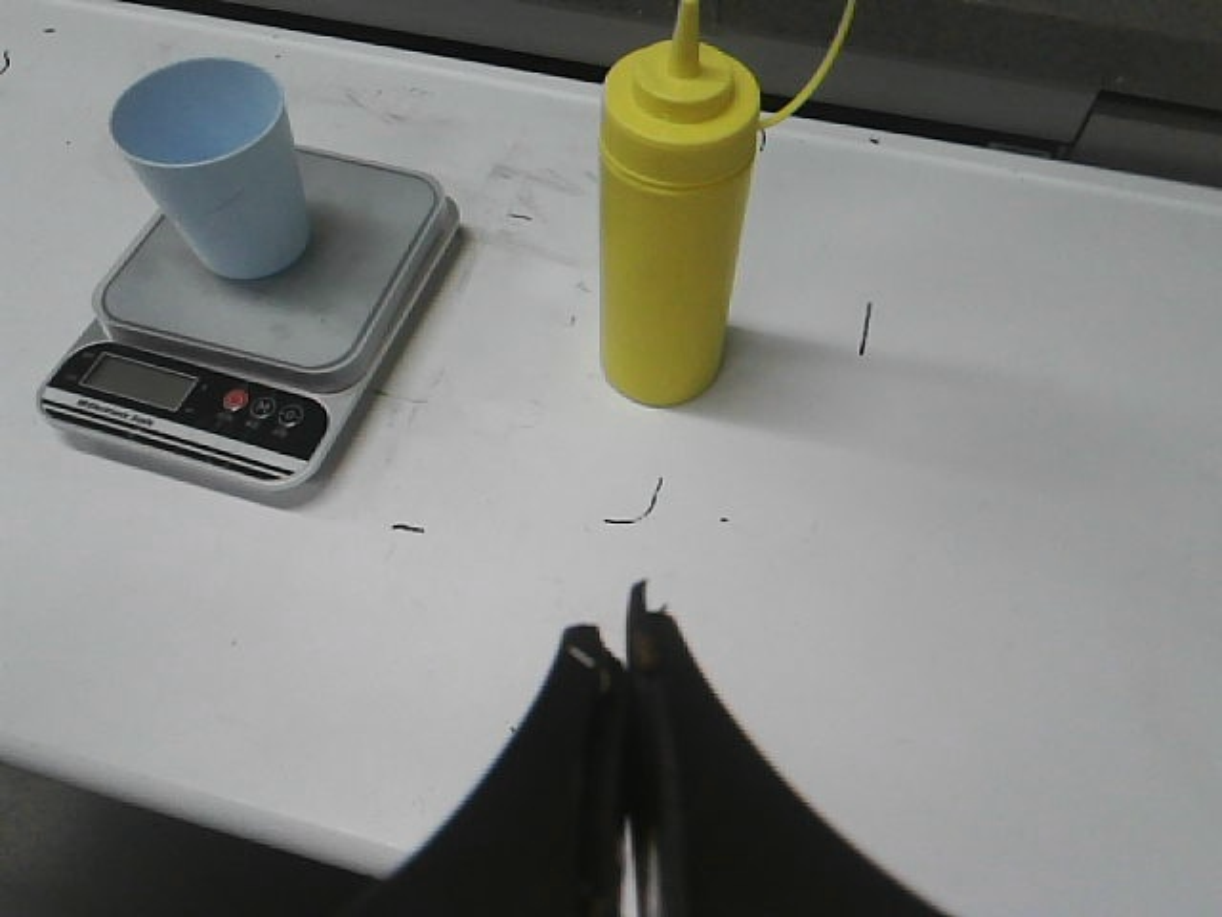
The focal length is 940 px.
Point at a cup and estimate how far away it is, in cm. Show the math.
Pixel: (201, 128)
Edges: (161, 208), (288, 123)
Size in the image = √((288 - 161)² + (208 - 123)²) = 153 px
Real size ≈ 7.0 cm
Distance from the camera = focal length · real size / size in the image = 940 · 7.0 / 153 = 43.0 cm
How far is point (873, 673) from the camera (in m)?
0.40
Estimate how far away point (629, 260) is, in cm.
39.9
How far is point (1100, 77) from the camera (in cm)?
52.2
